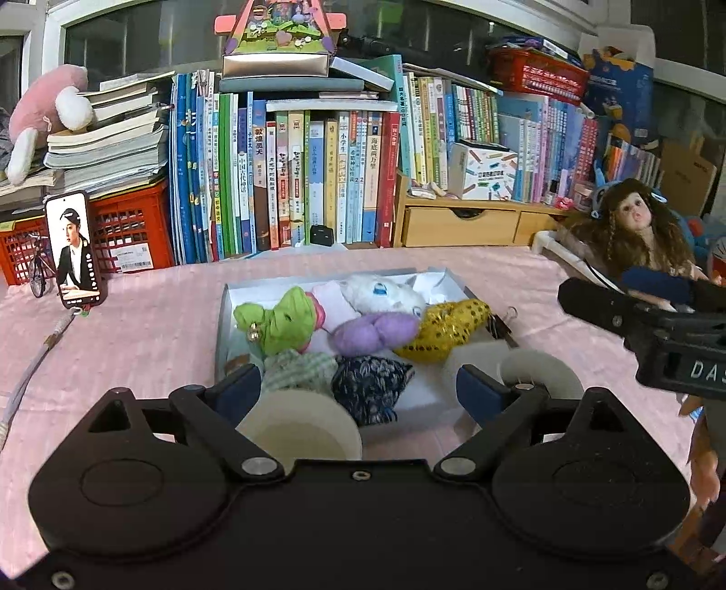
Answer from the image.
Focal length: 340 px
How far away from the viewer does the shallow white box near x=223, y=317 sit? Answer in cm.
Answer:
~34.7 cm.
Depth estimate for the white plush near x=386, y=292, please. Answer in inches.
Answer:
~13.6 in.
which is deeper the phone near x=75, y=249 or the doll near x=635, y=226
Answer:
The doll.
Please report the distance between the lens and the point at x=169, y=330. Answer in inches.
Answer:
~13.9 in.
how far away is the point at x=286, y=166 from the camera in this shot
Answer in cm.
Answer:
~49.8 cm.
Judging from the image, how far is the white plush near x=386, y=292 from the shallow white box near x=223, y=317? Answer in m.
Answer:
~0.177 m.
